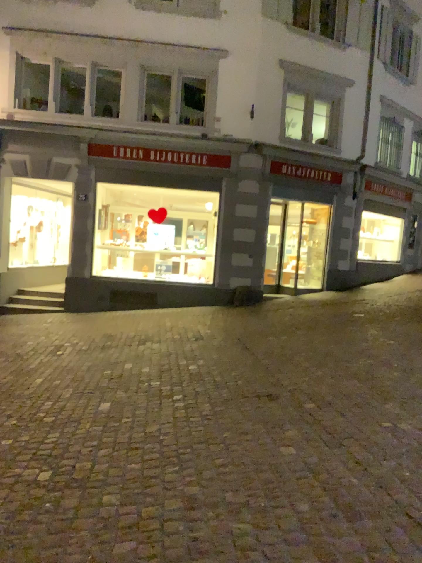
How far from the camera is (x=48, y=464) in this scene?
291cm

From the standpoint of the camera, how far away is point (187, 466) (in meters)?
2.80

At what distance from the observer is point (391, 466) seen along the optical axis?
2.67 m

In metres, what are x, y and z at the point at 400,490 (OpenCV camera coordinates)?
(0.98, 1.11, 2.41)

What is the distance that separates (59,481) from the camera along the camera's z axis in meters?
2.68

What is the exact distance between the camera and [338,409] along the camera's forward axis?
365 centimetres

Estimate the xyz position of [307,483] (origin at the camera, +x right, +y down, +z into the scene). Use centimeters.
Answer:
(52, 112, 252)

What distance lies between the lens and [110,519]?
2.28 meters

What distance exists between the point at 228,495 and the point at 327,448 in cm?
81

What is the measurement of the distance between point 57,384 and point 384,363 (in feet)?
11.0

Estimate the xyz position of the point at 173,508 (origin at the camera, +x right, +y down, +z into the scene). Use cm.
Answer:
(-18, 116, 234)

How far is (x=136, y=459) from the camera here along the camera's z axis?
115 inches

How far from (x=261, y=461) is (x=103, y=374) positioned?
245 centimetres

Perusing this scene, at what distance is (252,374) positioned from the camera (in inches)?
188

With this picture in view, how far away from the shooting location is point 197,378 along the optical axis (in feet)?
15.3
